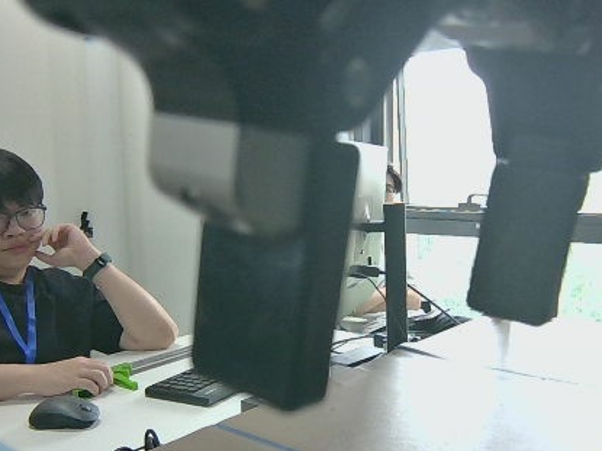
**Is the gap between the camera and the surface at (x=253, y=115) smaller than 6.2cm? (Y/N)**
N

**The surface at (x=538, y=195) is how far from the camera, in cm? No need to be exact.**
19cm

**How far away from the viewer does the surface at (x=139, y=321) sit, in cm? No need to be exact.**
149cm

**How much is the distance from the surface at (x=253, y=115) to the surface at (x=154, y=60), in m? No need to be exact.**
0.02m

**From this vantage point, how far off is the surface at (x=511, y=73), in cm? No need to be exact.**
17cm

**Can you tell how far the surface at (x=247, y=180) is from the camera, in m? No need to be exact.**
0.12m

